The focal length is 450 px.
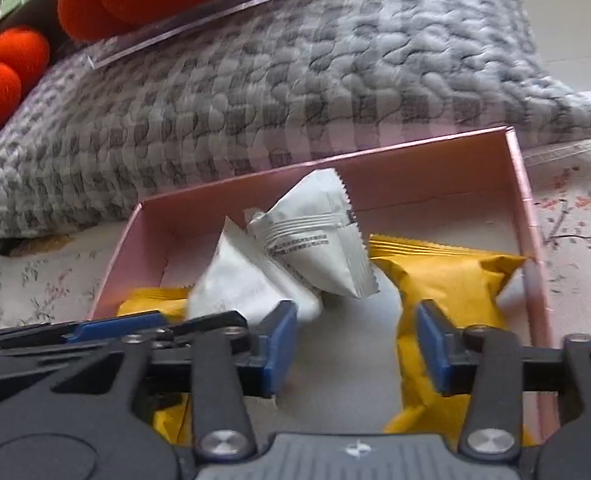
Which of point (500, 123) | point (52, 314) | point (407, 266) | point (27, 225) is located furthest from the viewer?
point (27, 225)

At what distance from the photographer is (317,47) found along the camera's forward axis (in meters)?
0.291

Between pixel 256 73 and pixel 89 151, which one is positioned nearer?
pixel 256 73

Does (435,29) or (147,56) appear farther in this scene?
(147,56)

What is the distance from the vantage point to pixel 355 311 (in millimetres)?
237

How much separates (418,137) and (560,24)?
2.929ft

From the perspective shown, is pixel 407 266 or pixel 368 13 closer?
pixel 407 266

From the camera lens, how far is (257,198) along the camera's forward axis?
28.2 centimetres

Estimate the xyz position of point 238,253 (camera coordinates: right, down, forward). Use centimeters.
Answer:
(-2.8, 0.7, 22.4)

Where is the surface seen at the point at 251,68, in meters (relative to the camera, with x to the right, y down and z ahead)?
(-0.034, -0.123, 0.310)

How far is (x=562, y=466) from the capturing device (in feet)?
0.154

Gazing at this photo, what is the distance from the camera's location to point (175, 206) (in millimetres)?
303

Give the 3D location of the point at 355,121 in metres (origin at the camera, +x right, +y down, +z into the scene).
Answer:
(0.035, -0.072, 0.267)

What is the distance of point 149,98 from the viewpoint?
35.2 cm

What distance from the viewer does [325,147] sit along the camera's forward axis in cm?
28.0

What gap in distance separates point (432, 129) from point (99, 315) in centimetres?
23.3

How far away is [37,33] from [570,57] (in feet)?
3.390

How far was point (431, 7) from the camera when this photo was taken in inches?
11.06

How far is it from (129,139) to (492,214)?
27.9cm

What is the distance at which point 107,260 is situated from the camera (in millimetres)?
361

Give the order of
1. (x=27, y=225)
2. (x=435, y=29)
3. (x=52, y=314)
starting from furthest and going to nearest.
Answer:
(x=27, y=225) → (x=52, y=314) → (x=435, y=29)

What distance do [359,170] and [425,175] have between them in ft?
0.122
